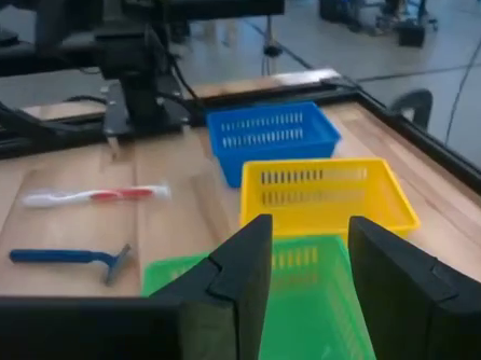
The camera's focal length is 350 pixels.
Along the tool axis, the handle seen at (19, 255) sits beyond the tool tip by 18 cm.
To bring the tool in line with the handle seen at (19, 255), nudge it left.
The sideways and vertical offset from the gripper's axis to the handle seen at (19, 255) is 26 cm to the left and 14 cm down.
